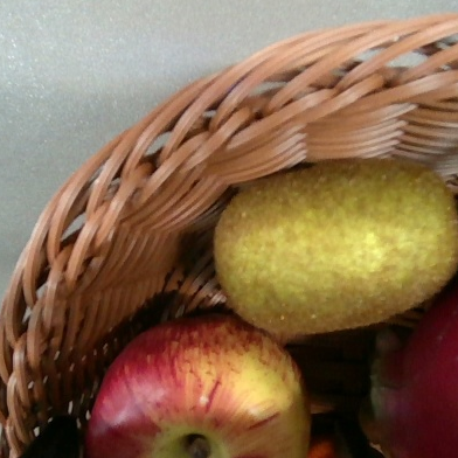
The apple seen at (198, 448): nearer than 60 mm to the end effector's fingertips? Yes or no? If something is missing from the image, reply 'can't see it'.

yes

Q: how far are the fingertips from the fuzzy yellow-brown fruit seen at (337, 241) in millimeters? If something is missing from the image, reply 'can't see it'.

97

